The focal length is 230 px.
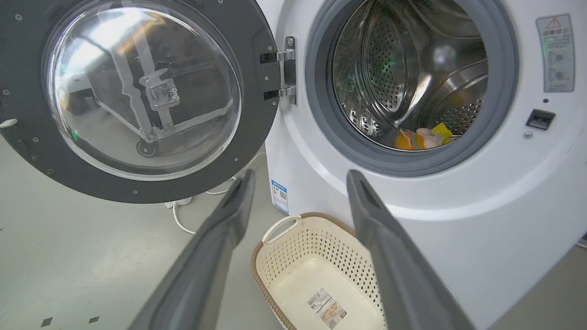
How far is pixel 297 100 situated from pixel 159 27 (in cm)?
29.4

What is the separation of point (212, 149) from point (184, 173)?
2.45 inches

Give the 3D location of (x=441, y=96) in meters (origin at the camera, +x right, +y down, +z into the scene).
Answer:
(0.428, -0.198, 0.654)

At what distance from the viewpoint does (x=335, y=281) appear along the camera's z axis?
59.7 centimetres

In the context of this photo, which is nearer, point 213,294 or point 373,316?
point 213,294

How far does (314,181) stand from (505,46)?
1.393 feet

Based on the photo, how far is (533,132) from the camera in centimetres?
27.0

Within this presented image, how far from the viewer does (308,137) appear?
0.558 m

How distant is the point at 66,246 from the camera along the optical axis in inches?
28.23

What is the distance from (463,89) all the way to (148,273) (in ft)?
3.310

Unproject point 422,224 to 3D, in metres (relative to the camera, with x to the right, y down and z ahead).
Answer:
(0.236, 0.109, 0.418)

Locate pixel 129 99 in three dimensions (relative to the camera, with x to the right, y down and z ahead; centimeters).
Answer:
(-24.6, -9.9, 34.0)

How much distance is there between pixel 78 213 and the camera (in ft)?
2.770

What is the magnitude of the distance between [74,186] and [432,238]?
0.654 m

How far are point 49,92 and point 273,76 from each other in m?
0.362

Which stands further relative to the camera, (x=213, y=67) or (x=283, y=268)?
(x=283, y=268)

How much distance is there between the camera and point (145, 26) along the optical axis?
0.310 metres

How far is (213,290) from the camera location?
6.5 centimetres

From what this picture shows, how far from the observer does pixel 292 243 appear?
600 millimetres

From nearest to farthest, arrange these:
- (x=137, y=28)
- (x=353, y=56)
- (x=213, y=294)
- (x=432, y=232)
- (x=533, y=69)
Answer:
(x=213, y=294), (x=533, y=69), (x=137, y=28), (x=432, y=232), (x=353, y=56)

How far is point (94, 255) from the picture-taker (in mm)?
690

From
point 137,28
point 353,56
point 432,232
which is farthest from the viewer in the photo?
point 353,56
